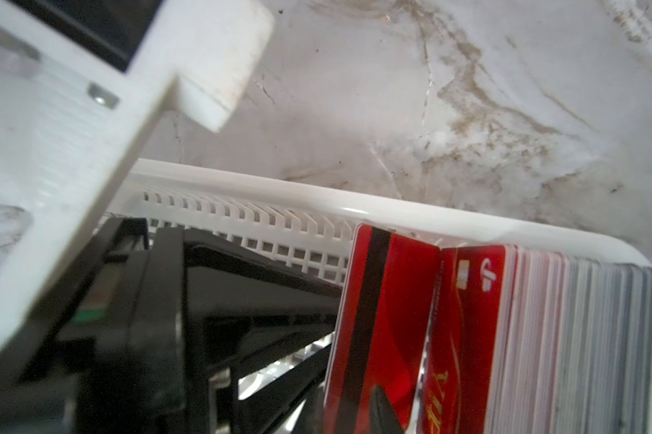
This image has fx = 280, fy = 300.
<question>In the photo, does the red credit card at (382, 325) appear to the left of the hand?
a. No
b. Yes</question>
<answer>a. No</answer>
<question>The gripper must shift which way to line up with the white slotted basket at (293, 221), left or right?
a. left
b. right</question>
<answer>a. left</answer>
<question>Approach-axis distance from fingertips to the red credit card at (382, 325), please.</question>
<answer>1.4 cm.</answer>
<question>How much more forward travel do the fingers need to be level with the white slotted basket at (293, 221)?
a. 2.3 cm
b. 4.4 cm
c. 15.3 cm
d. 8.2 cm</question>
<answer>d. 8.2 cm</answer>
